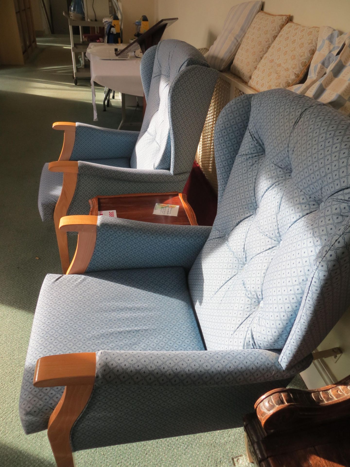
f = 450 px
Q1. What depth does the camera see the seat cushion at pixel (105,323) at?
A1. approximately 4.6 feet

Q2. What depth does the camera see the wooden tray at?
A2. approximately 6.2 feet

Q3. What depth does the camera see the spot at (2,360) at?
A3. approximately 5.6 feet

Q4. What depth does the camera see the spot at (84,385) at?
A4. approximately 3.7 feet

Q5. What depth does the camera see the spot at (227,302) at?
A5. approximately 4.5 feet

